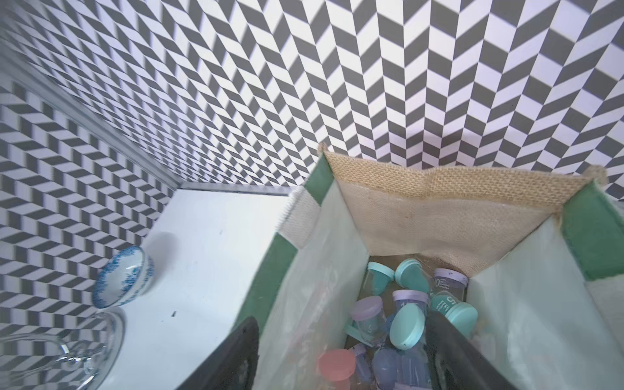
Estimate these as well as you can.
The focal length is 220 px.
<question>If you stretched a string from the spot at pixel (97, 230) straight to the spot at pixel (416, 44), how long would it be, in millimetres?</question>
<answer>714 millimetres</answer>
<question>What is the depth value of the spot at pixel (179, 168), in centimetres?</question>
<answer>Depth: 57.5 centimetres.</answer>
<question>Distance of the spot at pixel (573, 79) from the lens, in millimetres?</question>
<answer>That's 195 millimetres.</answer>
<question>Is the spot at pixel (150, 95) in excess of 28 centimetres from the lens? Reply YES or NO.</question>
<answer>YES</answer>
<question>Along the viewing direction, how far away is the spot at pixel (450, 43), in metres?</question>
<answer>0.197 metres from the camera.</answer>
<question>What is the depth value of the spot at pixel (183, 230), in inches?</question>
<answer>It's roughly 20.7 inches from the lens.</answer>
